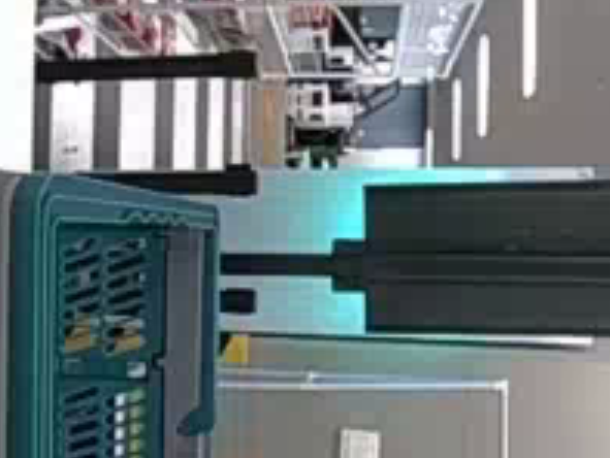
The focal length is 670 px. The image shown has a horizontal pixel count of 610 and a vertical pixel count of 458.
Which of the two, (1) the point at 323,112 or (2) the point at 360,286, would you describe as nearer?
(2) the point at 360,286

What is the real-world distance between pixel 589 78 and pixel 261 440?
11.697ft

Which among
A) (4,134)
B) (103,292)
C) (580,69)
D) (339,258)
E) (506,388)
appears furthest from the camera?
(580,69)

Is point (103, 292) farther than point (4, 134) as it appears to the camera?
No

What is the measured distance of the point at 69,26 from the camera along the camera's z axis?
6.674 ft

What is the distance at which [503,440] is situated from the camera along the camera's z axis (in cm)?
206.0

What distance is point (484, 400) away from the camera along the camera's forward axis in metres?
2.161

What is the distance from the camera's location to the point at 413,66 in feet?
7.680

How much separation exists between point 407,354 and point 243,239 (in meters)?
0.654

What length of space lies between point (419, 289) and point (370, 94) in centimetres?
420.7

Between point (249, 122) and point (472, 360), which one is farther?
point (249, 122)

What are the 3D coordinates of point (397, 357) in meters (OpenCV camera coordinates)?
(0.292, 0.415, 2.206)

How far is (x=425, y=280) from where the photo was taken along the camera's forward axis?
4.735ft

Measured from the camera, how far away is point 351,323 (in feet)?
7.339

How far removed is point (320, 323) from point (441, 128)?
403.4cm

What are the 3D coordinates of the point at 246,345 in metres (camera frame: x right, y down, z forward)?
(-0.202, 0.390, 2.243)

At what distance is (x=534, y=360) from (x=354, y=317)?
0.559m

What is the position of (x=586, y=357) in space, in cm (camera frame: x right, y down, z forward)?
(85.3, 39.5, 215.4)

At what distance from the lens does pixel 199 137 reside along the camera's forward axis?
4.062 m

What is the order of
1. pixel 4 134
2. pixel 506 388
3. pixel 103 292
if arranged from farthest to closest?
1. pixel 506 388
2. pixel 4 134
3. pixel 103 292

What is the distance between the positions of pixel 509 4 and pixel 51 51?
203.88 inches

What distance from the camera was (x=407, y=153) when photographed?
5624 millimetres

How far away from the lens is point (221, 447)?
2.247m
